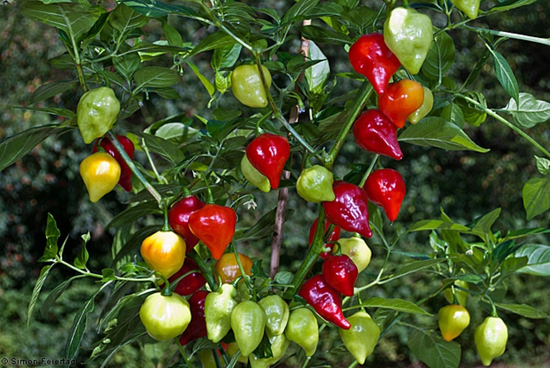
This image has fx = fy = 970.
Estimate how far from the lens the red chili pepper near (374, 60) is. Answer in inches. Digits only.
Answer:
19.0
What is the distance between the camera and point (132, 315) (inches)? Digits only.
Answer:
23.0
Tell me if point (438, 110) is farther away than the ripening pepper near (409, 37). Yes or no?
Answer:
yes
Let me check the distance from the ripening pepper near (409, 37) to the green leaf near (439, 135). Answer in inches. Digits only.
Answer:
3.3
what depth is the green leaf near (439, 135) at
Answer in inches. Digits only.
Answer:
21.0
Point (533, 251) is how far from the camera (inches)? Digits only.
Answer:
25.7
